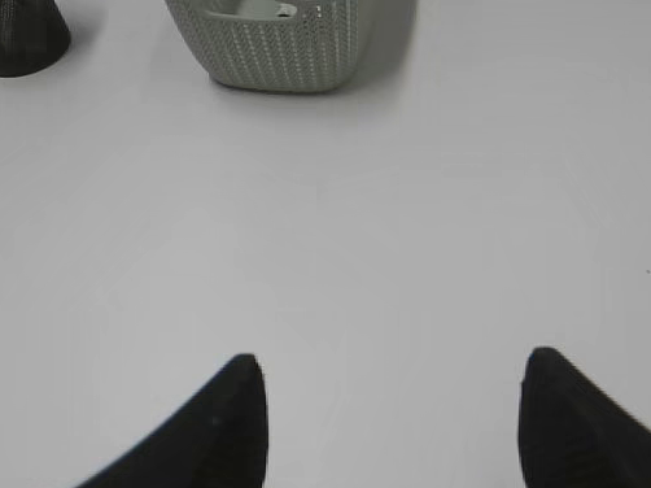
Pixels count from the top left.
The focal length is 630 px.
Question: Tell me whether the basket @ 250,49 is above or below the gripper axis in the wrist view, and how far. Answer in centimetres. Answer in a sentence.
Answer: The up/down offset of the basket @ 250,49 from the tool axis, in the gripper's frame, is 2.5 cm up.

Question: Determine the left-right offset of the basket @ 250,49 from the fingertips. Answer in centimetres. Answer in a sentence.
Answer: The horizontal offset in the image from the tool tip to the basket @ 250,49 is 9.6 cm to the left.

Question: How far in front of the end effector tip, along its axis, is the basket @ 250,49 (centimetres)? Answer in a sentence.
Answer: Looking down the gripper's axis, the fingertips are behind the basket @ 250,49 by 38.2 cm.

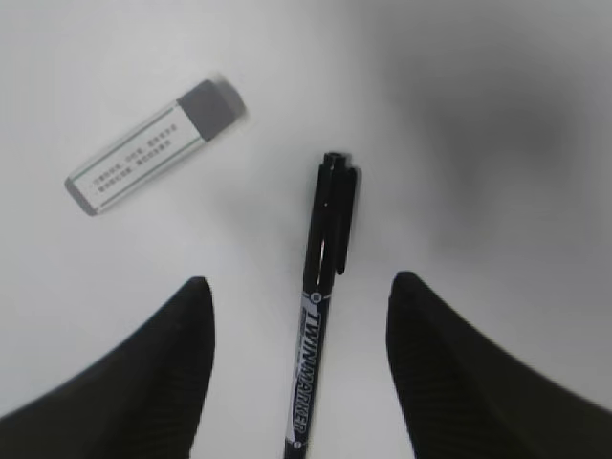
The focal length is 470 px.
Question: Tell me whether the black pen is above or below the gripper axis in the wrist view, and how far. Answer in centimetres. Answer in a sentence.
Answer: The up/down offset of the black pen from the tool axis, in the gripper's frame, is 1.4 cm up.

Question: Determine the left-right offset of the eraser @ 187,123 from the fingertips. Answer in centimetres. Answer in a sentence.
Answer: The horizontal offset in the image from the tool tip to the eraser is 3.5 cm to the left.

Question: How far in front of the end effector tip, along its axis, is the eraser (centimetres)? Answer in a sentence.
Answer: Looking down the gripper's axis, the fingertips are behind the eraser by 4.7 cm.

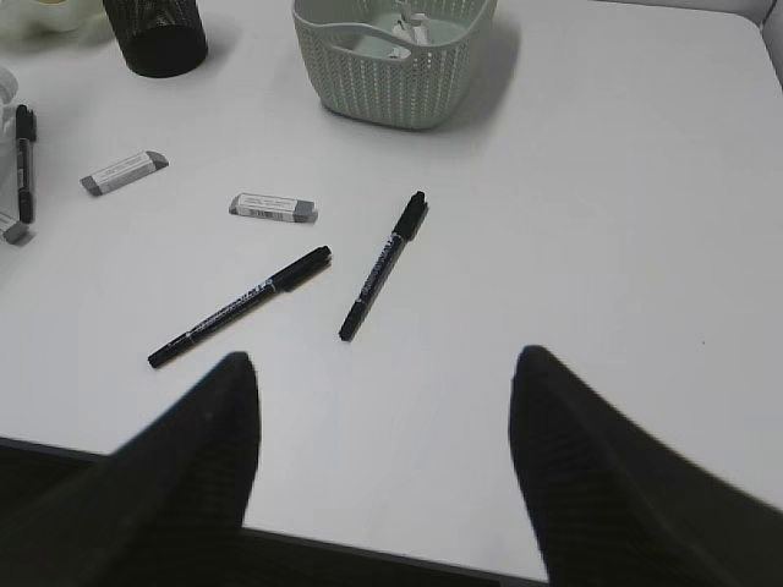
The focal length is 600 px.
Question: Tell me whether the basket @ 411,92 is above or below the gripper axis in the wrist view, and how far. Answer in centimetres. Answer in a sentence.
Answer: The up/down offset of the basket from the tool axis, in the gripper's frame, is 0.6 cm up.

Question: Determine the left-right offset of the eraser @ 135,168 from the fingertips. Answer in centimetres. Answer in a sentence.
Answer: The horizontal offset in the image from the tool tip to the eraser @ 135,168 is 19.1 cm to the left.

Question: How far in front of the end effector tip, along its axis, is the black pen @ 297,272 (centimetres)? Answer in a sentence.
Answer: Looking down the gripper's axis, the fingertips are behind the black pen @ 297,272 by 27.8 cm.

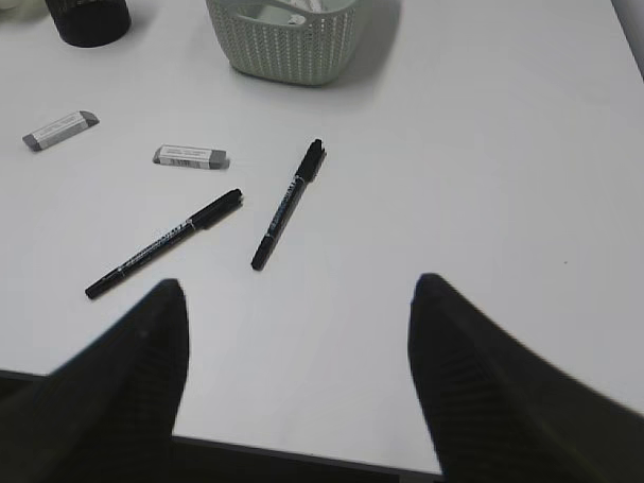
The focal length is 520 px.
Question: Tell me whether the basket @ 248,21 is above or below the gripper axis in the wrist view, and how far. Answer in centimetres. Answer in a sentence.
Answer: The up/down offset of the basket @ 248,21 from the tool axis, in the gripper's frame, is 3.2 cm up.

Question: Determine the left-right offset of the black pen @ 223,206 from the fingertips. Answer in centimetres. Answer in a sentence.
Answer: The horizontal offset in the image from the tool tip to the black pen @ 223,206 is 5.8 cm to the left.

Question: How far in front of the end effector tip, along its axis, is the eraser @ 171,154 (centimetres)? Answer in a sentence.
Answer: Looking down the gripper's axis, the fingertips are behind the eraser @ 171,154 by 33.2 cm.

